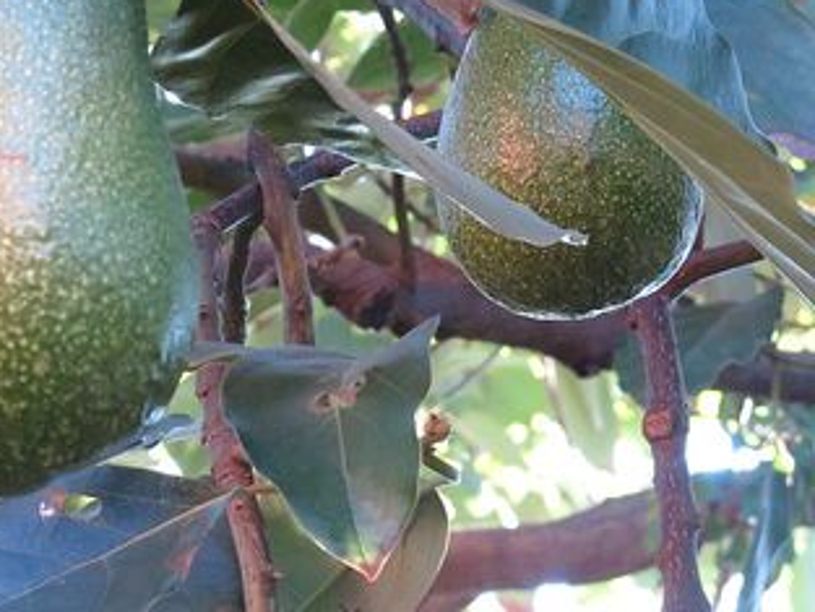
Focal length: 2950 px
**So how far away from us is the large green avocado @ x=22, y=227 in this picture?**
roughly 60.2 cm

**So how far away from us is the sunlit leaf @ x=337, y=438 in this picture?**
roughly 70.9 cm

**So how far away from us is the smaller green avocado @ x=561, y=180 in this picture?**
roughly 73.2 cm

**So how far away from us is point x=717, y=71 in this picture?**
roughly 71.2 cm

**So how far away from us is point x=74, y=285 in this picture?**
roughly 60.4 cm

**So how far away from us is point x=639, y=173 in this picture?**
roughly 72.7 cm

